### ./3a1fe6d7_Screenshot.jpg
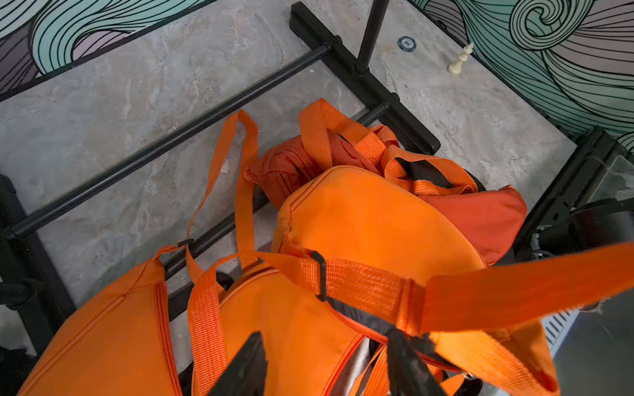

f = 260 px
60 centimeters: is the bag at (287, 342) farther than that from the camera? no
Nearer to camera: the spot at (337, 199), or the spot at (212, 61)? the spot at (337, 199)
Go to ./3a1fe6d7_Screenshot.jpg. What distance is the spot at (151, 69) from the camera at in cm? approx. 48.0 centimeters
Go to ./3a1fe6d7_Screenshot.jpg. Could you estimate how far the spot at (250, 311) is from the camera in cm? approx. 31.8 centimeters
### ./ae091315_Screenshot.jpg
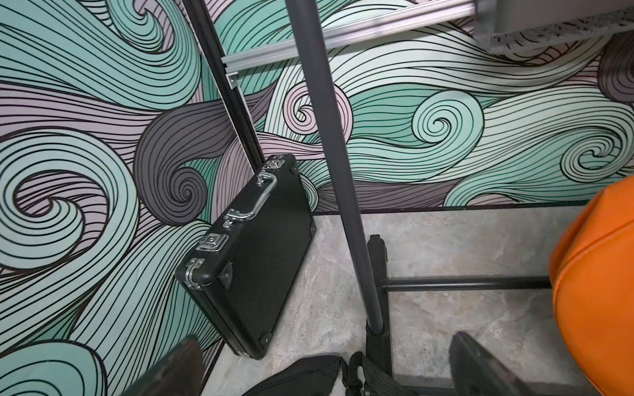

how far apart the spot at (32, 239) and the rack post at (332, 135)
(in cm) approx. 34.0 centimeters
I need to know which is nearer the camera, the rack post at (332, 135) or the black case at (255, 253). the rack post
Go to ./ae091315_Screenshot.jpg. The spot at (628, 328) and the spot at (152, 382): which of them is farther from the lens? the spot at (628, 328)
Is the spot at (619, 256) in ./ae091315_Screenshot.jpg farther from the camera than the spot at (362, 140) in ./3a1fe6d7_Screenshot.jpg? no
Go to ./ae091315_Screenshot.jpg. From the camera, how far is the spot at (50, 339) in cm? approx. 30.7 centimeters
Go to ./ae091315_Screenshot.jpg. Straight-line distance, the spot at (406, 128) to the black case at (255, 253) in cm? approx. 40.0 centimeters
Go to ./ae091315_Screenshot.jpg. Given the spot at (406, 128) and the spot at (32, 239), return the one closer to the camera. the spot at (32, 239)
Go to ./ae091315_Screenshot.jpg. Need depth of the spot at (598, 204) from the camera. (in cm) approx. 23.3 centimeters
